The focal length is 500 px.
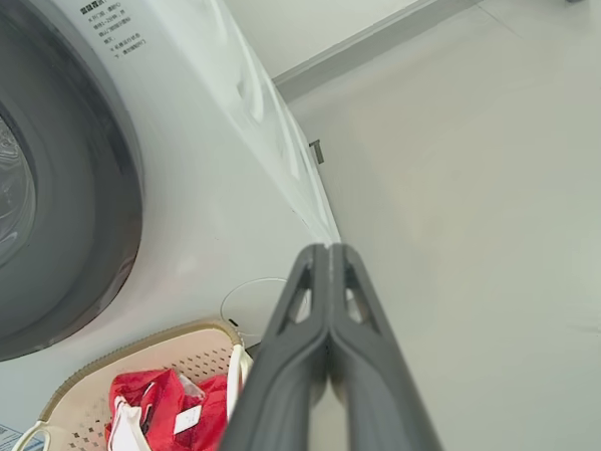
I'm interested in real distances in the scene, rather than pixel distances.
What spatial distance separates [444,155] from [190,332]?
497 millimetres

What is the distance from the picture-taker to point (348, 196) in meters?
0.857

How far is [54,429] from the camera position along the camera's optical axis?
585mm

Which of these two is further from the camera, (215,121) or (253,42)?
(253,42)

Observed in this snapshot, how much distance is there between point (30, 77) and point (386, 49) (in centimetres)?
93.6

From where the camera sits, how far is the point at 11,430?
2.222ft

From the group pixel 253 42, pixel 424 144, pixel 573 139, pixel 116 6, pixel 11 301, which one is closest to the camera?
pixel 116 6

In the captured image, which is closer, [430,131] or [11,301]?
[11,301]

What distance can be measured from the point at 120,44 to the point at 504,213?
1.682 feet

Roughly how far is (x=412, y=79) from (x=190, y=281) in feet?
2.242

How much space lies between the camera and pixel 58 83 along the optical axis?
0.374 m

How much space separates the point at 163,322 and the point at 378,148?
0.518 meters

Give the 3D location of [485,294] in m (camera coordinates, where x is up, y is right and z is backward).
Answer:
(-0.084, 0.224, -0.591)

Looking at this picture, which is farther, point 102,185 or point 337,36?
point 337,36

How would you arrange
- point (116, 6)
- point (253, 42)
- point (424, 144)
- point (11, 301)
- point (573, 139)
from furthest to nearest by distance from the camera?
point (253, 42) > point (424, 144) > point (573, 139) > point (11, 301) > point (116, 6)

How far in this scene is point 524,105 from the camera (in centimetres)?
79.6

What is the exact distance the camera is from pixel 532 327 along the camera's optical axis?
0.533m

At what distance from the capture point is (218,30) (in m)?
0.655

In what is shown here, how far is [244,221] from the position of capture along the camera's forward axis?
53.2cm

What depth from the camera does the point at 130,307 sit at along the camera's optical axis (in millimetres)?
573

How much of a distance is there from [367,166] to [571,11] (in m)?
0.480

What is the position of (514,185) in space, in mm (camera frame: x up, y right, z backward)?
(57, 301, -691)

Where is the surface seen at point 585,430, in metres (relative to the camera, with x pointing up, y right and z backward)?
(-0.191, 0.266, -0.439)
